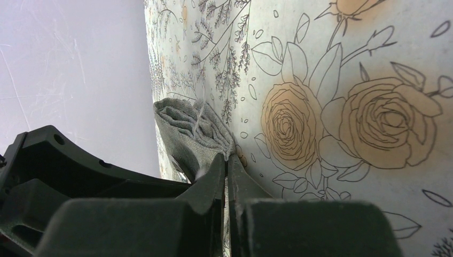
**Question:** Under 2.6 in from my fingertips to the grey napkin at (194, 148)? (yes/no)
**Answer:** yes

